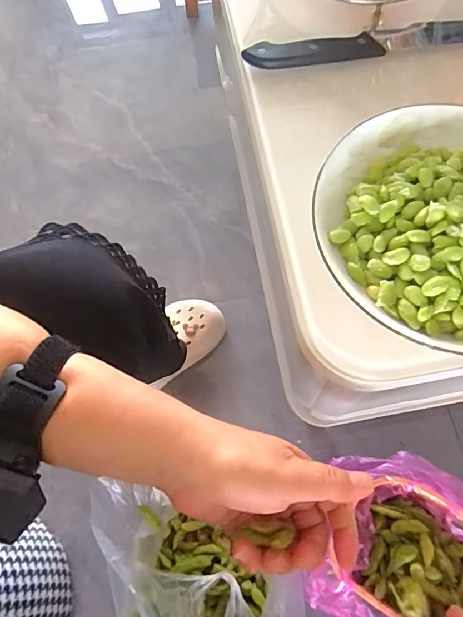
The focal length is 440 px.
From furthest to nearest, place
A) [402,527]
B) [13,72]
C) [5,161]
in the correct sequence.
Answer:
[13,72] → [5,161] → [402,527]

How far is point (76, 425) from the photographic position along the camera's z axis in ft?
0.86

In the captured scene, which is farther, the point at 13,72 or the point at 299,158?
the point at 13,72

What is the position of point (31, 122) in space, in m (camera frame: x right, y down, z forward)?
(-0.447, -0.422, 0.982)

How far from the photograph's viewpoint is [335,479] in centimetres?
26.1

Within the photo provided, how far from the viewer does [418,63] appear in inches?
14.56

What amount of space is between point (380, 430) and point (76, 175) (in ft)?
2.70

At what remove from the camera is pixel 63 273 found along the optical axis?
0.36 m

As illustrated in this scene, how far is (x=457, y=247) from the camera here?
0.25m

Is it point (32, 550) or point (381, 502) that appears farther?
point (32, 550)

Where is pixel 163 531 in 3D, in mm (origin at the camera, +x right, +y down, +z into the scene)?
(-93, 311, 639)

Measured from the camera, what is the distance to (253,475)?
249mm

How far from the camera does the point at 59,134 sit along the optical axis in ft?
3.18

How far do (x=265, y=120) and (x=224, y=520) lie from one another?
341 millimetres

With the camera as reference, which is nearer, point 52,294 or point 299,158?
point 52,294

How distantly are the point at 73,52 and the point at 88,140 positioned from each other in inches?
12.26

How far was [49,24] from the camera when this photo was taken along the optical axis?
113.6 cm

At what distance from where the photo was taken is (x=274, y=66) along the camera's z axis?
366 mm

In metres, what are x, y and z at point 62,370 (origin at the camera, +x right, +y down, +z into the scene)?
(-0.101, 0.036, 0.271)

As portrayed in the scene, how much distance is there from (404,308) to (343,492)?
0.373 ft

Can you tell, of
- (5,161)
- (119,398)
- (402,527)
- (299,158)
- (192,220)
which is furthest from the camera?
(5,161)

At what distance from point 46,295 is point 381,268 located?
262 millimetres

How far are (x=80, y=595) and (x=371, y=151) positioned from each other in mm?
708
